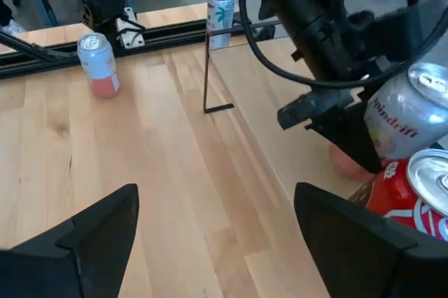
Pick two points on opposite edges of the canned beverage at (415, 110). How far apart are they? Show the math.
Physical span ≈ 6.4 cm
Opposite edges: (396, 75), (433, 142)
Span in the image = √((433 - 396)² + (142 - 75)²) = 77 px
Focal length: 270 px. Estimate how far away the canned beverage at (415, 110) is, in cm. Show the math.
Distance = focal length · physical span / span in the image = 270 · 6.4 / 77 = 22.4 cm
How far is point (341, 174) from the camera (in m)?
0.309
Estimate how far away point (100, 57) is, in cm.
51.0
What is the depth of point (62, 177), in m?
0.480
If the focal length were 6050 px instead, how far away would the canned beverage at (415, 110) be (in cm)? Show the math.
Distance = focal length · physical span / span in the image = 6050 · 6.4 / 77 = 502.9 cm
